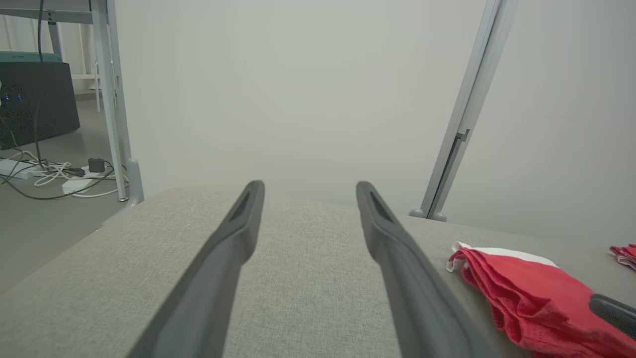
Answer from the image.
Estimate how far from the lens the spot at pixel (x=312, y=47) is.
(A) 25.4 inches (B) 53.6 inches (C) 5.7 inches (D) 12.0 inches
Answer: (A)
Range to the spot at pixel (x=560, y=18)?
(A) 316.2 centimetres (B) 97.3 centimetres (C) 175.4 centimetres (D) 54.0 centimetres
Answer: (D)
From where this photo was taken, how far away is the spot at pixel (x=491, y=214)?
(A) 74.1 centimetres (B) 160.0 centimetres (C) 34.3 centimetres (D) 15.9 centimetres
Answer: (A)
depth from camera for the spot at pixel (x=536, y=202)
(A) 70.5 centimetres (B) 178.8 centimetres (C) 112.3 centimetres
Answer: (A)
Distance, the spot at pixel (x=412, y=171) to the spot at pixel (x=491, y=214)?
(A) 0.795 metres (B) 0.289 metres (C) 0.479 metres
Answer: (B)
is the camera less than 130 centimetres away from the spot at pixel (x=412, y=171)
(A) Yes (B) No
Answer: (A)
